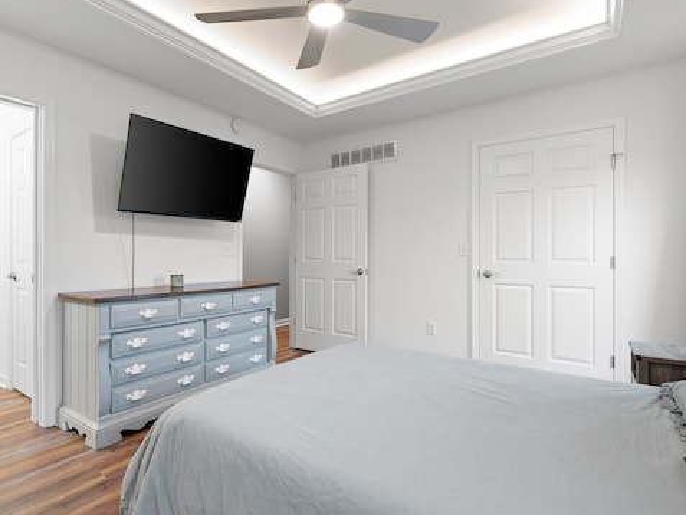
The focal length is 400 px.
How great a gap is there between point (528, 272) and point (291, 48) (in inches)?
104

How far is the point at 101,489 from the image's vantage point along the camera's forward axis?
1833 millimetres

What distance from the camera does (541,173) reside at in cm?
352

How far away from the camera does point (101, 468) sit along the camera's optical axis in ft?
6.61

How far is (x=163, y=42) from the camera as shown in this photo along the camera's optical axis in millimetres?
2446

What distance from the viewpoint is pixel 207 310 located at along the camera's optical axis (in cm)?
286

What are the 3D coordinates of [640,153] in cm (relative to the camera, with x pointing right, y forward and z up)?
(214, 320, 76)

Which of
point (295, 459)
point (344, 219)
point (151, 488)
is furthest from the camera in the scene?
point (344, 219)

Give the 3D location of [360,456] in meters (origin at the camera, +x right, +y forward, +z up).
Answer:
(0.04, 1.08, -0.53)

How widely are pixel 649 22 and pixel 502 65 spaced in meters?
0.80

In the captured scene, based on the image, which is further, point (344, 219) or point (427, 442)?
point (344, 219)

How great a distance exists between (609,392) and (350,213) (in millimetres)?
2972

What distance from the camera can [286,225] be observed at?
6253 millimetres

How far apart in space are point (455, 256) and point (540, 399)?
239 cm

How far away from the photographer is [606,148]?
10.8 feet

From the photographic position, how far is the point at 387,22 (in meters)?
2.04

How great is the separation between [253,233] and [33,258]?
339 cm

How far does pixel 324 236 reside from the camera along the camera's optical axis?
451 cm

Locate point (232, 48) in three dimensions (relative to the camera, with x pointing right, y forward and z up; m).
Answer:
(-0.87, 3.01, 1.62)

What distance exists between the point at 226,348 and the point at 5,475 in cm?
146

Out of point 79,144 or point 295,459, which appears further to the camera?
point 79,144

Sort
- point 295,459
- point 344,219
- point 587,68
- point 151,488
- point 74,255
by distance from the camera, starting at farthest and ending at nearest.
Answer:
point 344,219 → point 587,68 → point 74,255 → point 151,488 → point 295,459
